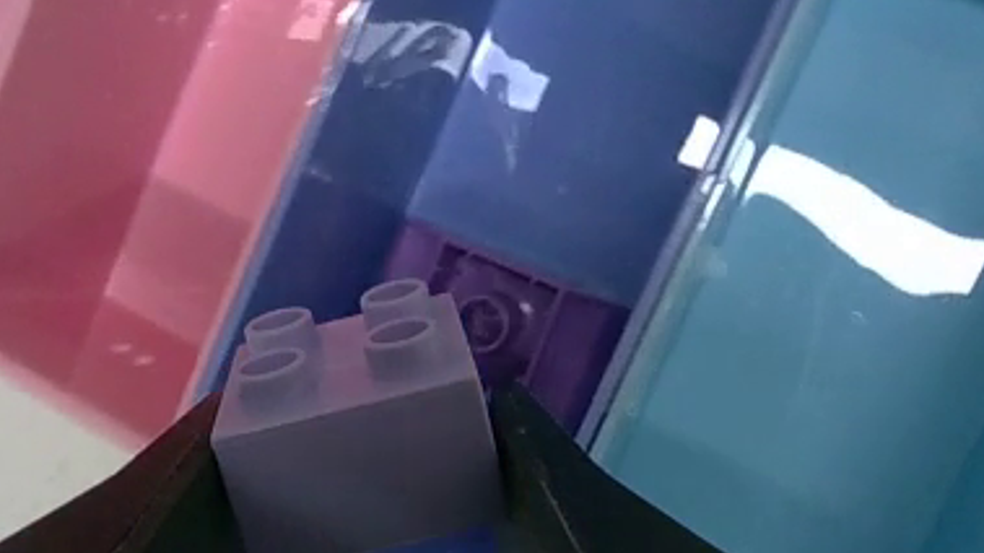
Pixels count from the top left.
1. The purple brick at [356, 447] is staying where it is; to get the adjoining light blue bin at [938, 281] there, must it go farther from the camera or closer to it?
Closer.
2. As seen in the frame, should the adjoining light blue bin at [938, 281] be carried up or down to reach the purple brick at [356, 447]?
Down.
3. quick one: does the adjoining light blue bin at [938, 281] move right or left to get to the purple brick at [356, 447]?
Left.
